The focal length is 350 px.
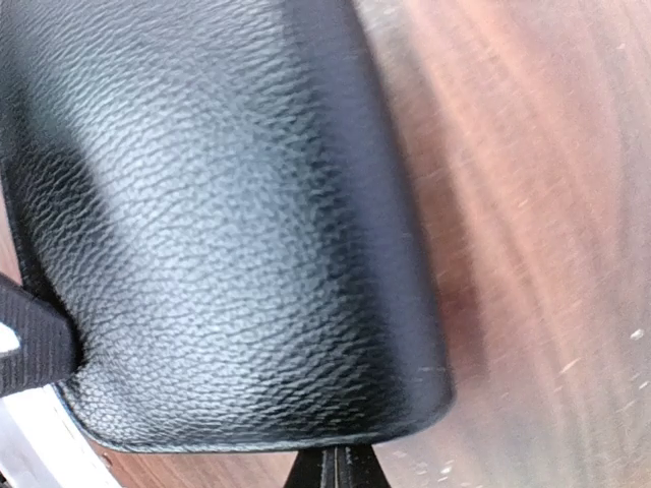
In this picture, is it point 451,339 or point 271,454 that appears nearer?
point 451,339

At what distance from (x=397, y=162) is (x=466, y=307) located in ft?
0.135

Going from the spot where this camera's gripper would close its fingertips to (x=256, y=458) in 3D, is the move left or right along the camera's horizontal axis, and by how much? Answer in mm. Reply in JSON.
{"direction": "left", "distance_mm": 30}

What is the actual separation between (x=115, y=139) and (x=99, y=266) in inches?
1.15

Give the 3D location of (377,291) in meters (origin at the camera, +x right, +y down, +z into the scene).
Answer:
(0.010, 0.010, 0.069)

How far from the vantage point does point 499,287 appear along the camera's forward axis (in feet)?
0.263

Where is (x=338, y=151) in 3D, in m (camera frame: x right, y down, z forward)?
(0.001, -0.018, 0.066)

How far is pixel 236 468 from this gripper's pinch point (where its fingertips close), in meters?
0.062

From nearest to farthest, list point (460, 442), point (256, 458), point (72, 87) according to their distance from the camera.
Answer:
point (72, 87)
point (460, 442)
point (256, 458)

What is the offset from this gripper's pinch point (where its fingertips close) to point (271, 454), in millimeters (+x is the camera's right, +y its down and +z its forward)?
(-24, 25, 19)

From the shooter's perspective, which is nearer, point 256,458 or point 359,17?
point 359,17

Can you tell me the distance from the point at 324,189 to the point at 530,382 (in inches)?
3.14

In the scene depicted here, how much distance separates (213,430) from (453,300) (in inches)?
2.68

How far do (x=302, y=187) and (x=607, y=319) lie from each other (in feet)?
0.296

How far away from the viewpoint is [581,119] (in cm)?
6.6

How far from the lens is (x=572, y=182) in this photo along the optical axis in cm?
7.0

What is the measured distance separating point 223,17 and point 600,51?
9.4 cm

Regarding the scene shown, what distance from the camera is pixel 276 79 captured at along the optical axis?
64 millimetres

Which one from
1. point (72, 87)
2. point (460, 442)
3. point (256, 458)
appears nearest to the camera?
point (72, 87)

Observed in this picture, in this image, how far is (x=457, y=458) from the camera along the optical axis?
94 mm

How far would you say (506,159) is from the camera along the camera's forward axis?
74mm

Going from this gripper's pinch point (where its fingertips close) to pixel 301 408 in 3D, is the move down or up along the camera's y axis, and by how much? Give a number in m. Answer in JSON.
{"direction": "up", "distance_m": 0.018}

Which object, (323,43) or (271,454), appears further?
(271,454)

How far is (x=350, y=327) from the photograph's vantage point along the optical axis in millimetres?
69

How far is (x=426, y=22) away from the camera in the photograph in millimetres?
71

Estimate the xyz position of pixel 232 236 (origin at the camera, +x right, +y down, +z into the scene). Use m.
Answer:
(-0.020, -0.001, 0.067)

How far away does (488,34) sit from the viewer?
6.8 centimetres
